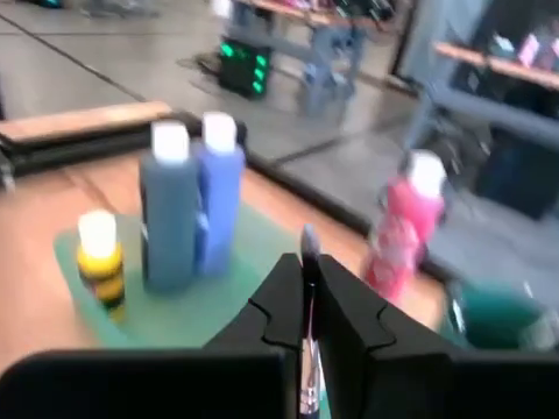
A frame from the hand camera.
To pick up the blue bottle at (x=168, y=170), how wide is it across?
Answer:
approximately 2.0 inches
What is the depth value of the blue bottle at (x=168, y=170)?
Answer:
approximately 12.0 inches
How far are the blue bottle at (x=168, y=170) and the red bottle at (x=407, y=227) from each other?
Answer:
approximately 8.5 inches
